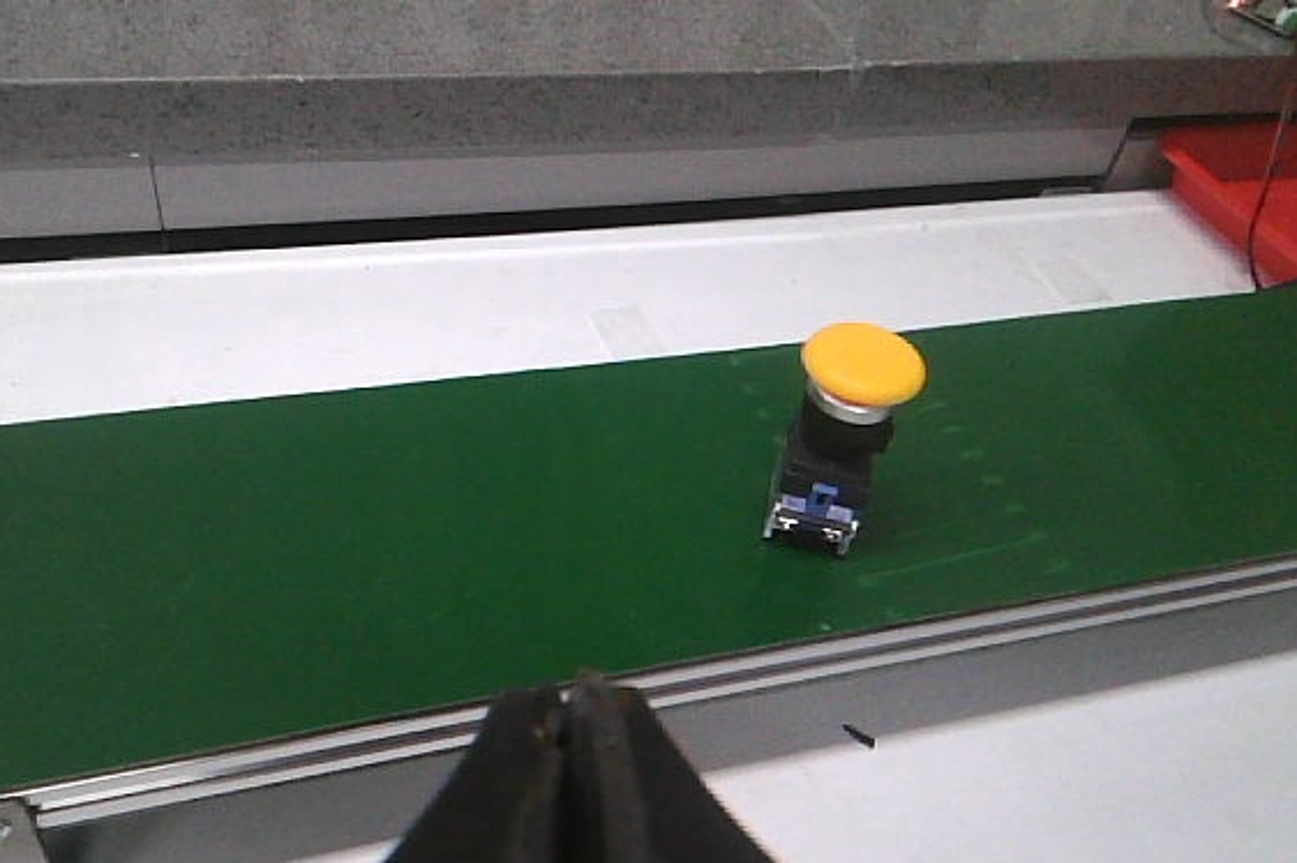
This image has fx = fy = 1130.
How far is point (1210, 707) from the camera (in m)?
0.45
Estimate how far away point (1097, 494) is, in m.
0.43
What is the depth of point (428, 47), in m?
0.58
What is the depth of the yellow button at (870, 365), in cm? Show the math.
True size ≈ 3.8 cm
Endpoints: (804, 365), (924, 365)
Size in the image = 924 − 804 = 120 px
Distance from the camera = focal length × true size / size in the image = 1130 × 3.8 / 120 = 35.8 cm
